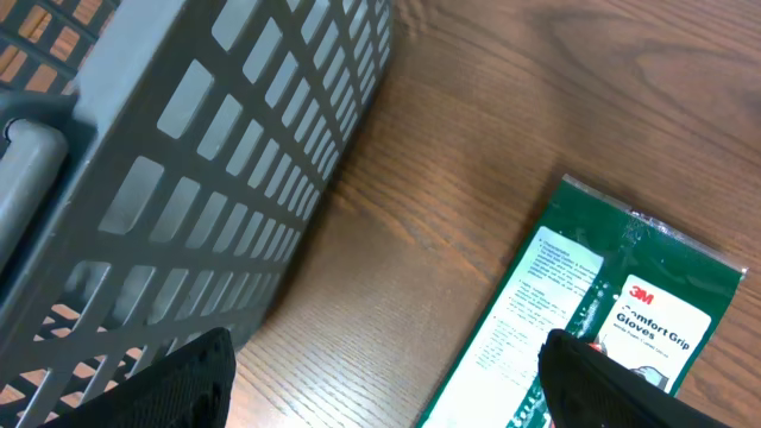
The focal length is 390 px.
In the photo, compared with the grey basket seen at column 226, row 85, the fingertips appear lower.
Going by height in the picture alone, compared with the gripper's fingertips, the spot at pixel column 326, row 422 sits lower.
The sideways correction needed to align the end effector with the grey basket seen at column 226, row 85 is 6.2 cm left.
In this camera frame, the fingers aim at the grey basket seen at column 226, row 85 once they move up.
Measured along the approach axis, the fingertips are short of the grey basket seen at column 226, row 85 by 9.0 cm.
